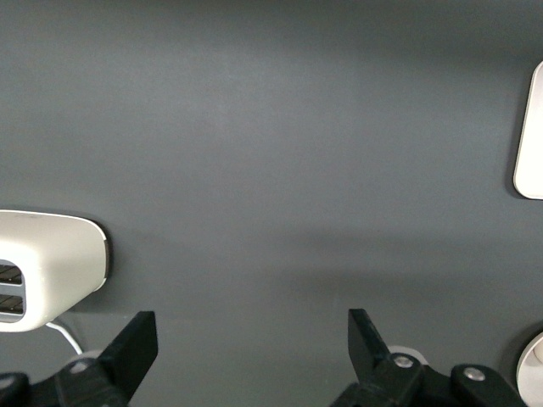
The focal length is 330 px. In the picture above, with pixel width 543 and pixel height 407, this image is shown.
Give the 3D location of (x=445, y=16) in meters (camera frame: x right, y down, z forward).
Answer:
(0.259, -0.289, 0.494)

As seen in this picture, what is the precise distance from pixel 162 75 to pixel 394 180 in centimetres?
41.3

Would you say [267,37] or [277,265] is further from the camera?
[277,265]

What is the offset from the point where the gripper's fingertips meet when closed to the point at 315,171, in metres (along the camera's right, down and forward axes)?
(0.078, -0.121, 0.378)

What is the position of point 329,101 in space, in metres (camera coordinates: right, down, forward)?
(0.088, -0.168, 0.522)

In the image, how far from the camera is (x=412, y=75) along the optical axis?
1.673ft

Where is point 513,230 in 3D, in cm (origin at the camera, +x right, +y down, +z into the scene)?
(40.2, 3.9, 54.7)

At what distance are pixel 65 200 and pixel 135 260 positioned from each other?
0.16 metres

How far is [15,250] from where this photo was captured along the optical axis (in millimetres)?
415

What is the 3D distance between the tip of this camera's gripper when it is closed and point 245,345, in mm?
481

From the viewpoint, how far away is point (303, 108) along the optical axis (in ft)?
1.72

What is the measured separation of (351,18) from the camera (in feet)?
1.64

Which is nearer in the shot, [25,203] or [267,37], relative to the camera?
[267,37]

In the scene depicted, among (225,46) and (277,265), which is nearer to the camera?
(225,46)

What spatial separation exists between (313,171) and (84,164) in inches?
15.26

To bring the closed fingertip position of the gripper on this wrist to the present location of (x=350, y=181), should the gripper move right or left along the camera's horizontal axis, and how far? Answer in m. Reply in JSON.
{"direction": "right", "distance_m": 0.137}

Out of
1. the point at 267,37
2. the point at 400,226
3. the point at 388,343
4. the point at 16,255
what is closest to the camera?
the point at 16,255

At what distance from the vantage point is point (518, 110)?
20.21 inches

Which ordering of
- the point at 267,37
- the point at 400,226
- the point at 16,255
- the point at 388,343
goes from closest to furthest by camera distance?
the point at 16,255 → the point at 267,37 → the point at 400,226 → the point at 388,343

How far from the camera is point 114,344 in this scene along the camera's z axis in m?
0.12

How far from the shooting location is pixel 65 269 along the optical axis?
1.519 ft

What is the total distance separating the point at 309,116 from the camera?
0.53m

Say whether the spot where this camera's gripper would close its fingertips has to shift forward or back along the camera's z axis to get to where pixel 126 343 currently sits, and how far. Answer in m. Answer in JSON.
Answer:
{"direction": "back", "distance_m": 0.043}

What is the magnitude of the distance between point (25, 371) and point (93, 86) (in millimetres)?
557

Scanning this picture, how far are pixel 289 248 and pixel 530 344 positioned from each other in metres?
0.45

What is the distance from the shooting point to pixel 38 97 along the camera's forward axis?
1.766ft

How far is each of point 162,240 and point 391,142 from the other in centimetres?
42.0
